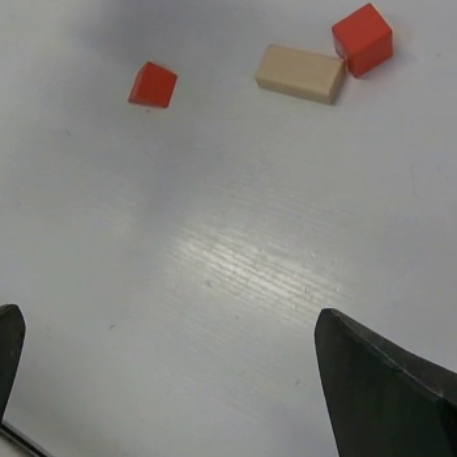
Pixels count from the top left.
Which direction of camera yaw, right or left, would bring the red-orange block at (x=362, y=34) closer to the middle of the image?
right

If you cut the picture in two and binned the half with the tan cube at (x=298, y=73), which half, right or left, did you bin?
right

